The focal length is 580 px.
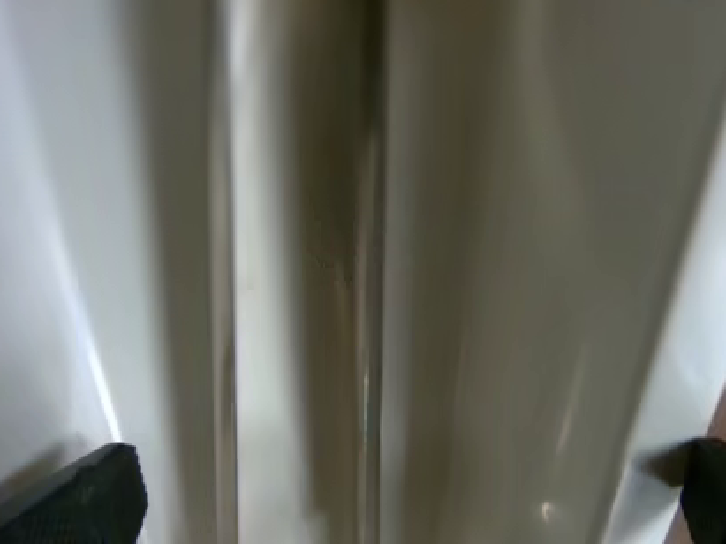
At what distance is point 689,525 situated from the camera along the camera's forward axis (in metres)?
0.090

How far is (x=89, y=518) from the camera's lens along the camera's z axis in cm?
8.5

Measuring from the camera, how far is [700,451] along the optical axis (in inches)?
3.39

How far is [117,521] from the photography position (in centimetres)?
9.2
